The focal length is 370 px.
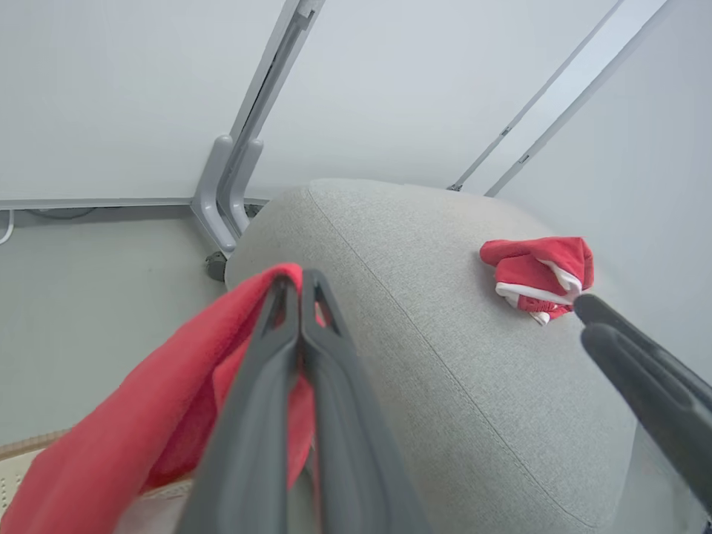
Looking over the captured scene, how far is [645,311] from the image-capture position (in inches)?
48.67

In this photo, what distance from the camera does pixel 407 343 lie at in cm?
40.8

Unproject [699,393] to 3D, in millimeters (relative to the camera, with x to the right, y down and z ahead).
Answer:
(94, 35, 107)

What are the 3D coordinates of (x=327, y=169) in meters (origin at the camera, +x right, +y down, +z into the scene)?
(-0.078, -0.270, 0.990)

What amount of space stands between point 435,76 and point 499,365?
0.806m

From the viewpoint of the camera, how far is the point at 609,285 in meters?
1.033

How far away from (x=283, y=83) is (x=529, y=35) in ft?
2.595

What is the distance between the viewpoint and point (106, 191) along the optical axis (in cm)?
60.8

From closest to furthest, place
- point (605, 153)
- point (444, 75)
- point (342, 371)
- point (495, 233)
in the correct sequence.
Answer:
1. point (342, 371)
2. point (495, 233)
3. point (444, 75)
4. point (605, 153)

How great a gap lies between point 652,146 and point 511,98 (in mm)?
442

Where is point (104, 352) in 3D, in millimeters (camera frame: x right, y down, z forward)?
(-390, 135, 519)

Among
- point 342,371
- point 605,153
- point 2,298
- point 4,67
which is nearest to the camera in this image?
point 342,371

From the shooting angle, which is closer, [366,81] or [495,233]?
[495,233]

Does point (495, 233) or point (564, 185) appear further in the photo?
point (564, 185)

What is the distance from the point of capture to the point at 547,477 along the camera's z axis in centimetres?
35.9

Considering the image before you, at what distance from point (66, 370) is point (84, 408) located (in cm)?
6.4

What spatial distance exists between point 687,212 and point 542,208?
1.288 ft

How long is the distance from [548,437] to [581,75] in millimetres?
1338

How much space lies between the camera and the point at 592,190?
129.1cm

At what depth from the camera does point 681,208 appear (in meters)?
1.159

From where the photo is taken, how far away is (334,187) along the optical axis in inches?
21.48

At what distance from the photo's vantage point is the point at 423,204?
2.084 feet

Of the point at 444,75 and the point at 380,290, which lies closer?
the point at 380,290
